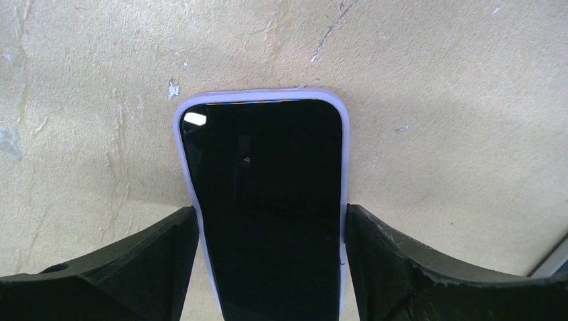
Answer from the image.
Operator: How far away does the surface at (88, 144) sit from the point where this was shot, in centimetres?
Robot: 13.5 cm
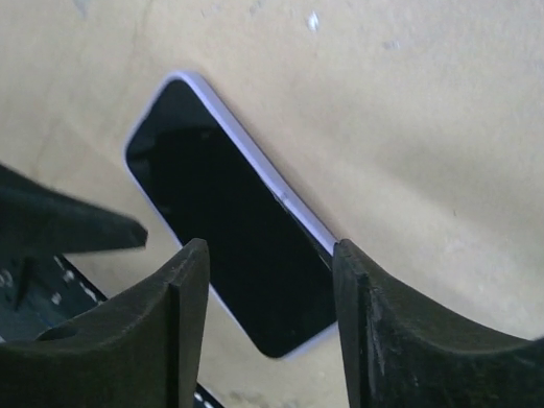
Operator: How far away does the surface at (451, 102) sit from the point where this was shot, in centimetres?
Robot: 17.6 cm
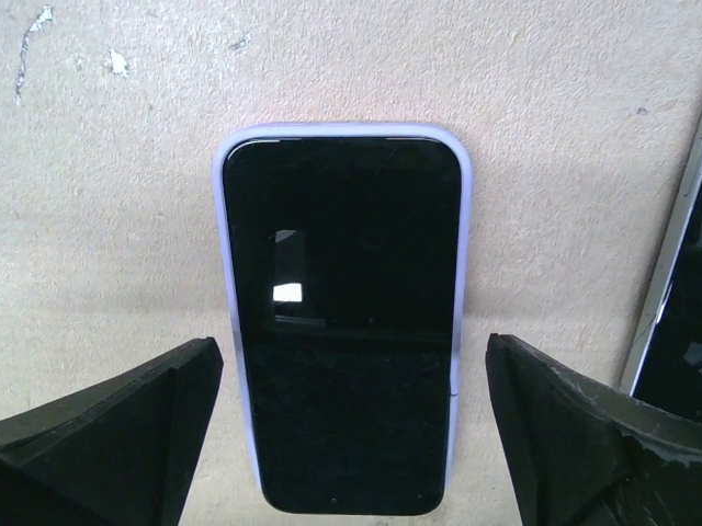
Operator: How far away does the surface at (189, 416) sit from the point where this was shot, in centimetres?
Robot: 12.6 cm
